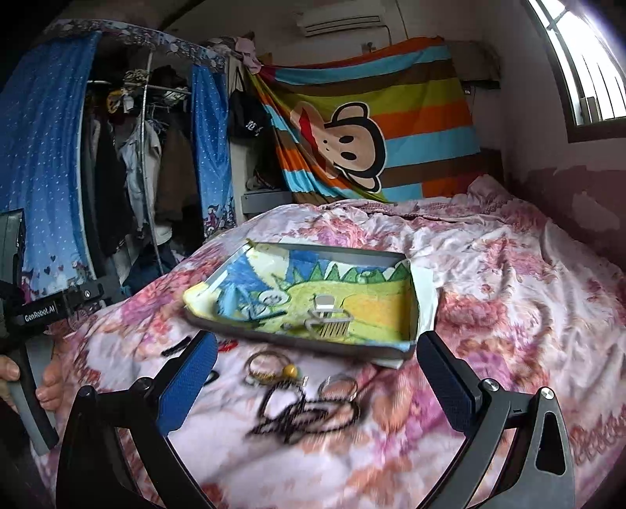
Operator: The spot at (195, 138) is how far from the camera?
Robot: 1027 millimeters
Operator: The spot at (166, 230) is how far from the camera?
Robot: 1032 millimeters
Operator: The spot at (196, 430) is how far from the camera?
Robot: 160 millimeters
